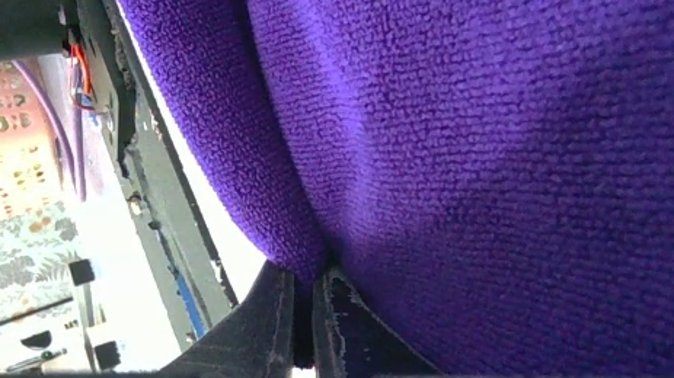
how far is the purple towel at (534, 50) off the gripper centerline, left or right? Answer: 0.026 meters right
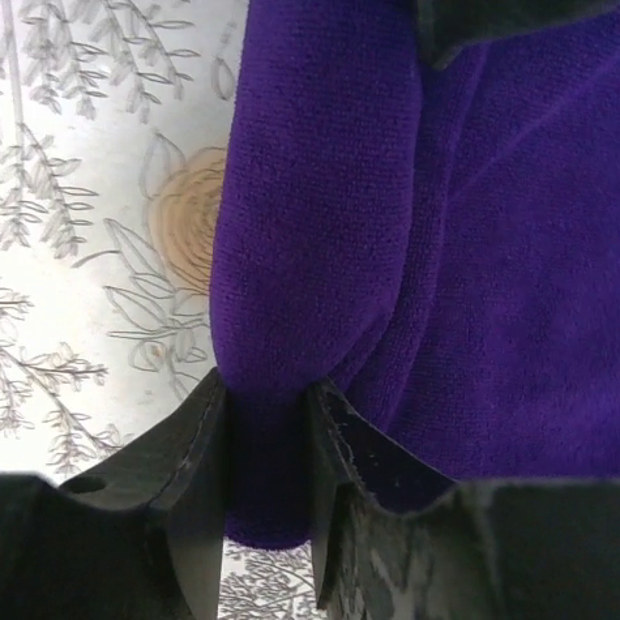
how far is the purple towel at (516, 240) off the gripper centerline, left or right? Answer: 0.067 meters right
